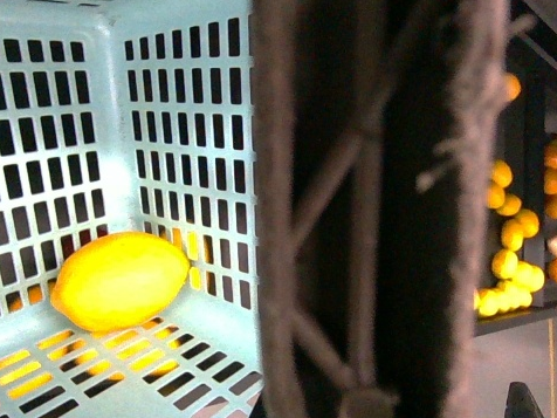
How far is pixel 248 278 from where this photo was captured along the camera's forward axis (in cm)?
29.6

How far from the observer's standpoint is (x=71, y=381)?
10.75 inches

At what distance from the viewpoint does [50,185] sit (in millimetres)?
302

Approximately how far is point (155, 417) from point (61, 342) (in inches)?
3.77

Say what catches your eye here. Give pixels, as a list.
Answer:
- brown handle [379, 213]

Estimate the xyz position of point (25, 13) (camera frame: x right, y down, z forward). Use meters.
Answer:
(-0.146, -0.113, 0.271)

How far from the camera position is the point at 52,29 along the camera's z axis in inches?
11.34

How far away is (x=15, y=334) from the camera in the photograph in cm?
30.2

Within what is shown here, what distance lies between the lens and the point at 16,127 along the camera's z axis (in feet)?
0.93

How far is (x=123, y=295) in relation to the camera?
0.30 metres

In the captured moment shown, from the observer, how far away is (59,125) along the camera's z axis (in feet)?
0.98

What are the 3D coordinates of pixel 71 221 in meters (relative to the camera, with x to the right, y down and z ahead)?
(-0.140, 0.009, 0.317)

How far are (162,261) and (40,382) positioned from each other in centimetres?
10.1

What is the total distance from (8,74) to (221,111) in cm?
12.6

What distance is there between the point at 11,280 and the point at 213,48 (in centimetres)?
19.3
